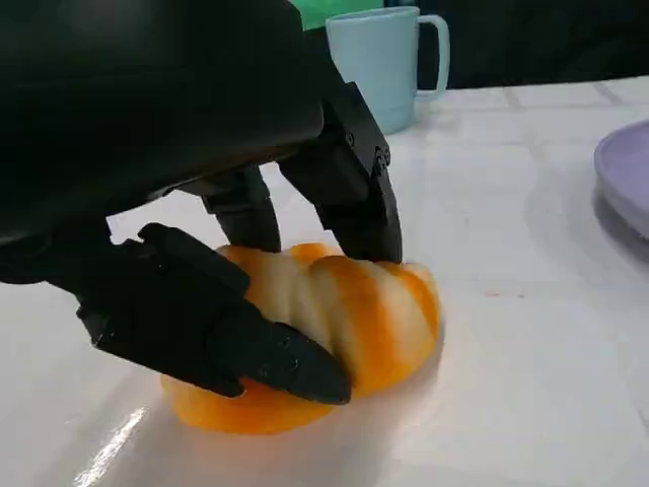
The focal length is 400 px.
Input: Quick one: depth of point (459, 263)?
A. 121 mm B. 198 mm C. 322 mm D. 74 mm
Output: B
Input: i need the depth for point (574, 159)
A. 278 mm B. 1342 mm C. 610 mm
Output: A
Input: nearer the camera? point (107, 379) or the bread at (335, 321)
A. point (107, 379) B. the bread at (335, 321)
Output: B
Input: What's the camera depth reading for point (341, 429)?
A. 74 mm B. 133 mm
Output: B
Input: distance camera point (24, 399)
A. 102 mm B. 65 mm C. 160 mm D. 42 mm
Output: C
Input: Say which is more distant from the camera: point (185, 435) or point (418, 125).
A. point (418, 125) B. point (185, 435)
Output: A
